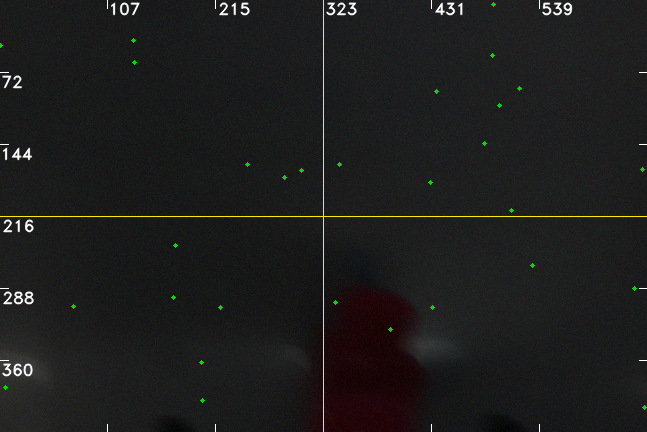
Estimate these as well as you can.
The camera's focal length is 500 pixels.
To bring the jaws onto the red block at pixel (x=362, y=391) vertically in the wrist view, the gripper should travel 1 centimetre up.
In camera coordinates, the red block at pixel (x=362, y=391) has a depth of 17 centimetres.
